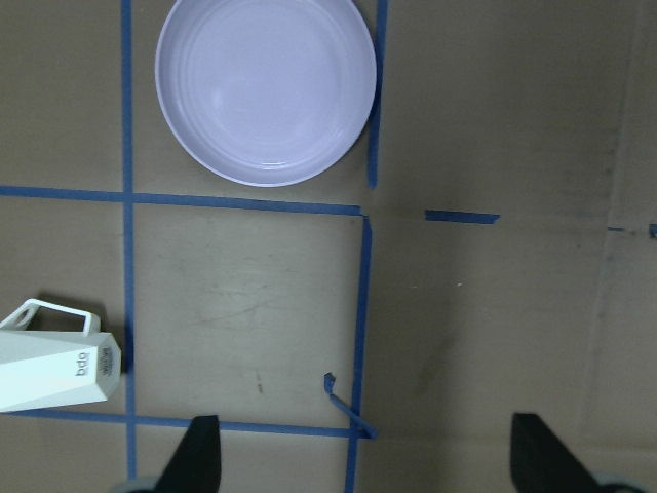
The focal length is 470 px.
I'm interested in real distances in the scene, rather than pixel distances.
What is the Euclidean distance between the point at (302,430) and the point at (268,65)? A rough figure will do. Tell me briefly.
Estimated: 38 cm.
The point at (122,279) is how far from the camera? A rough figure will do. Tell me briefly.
Close to 49 cm.
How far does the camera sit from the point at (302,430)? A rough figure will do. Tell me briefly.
Roughly 51 cm from the viewpoint.
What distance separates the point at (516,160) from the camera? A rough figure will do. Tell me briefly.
Close to 46 cm.
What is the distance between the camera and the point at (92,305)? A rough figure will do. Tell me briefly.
It's 49 cm away.
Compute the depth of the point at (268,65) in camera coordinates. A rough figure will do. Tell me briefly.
I'd say 45 cm.
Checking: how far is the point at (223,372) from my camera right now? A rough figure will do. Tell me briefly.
About 50 cm.
